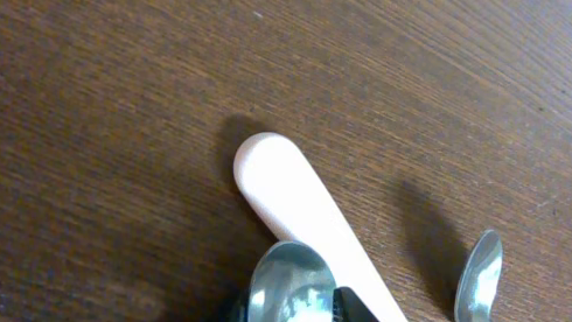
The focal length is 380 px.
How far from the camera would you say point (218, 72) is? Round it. approx. 11 cm
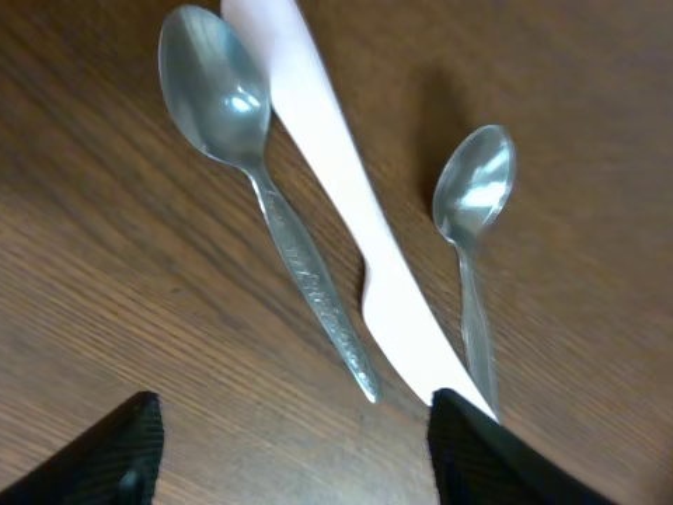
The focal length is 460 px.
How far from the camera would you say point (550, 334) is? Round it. approx. 18 cm
